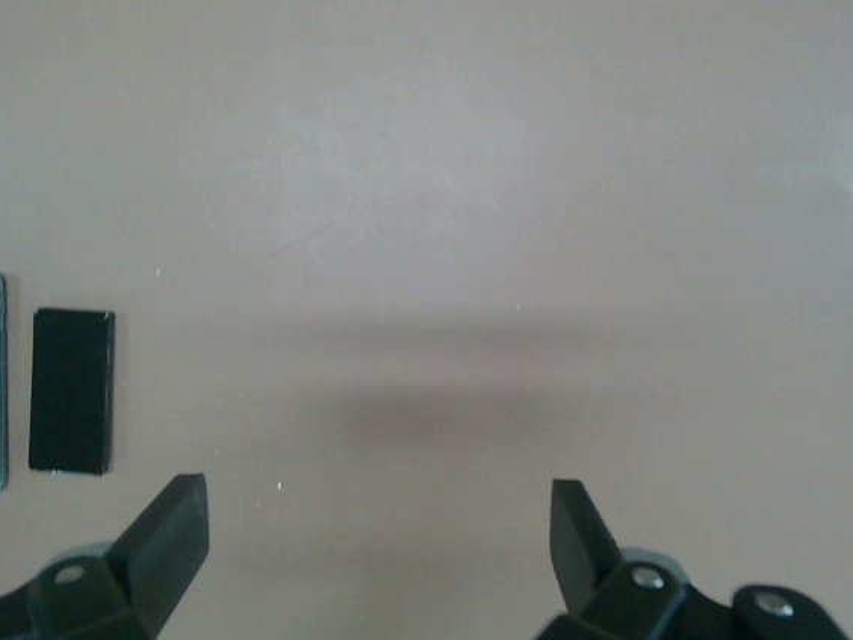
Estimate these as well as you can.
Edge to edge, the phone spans 0.078 meters.
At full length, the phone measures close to 0.157 meters.
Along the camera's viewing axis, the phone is 0.550 meters out.
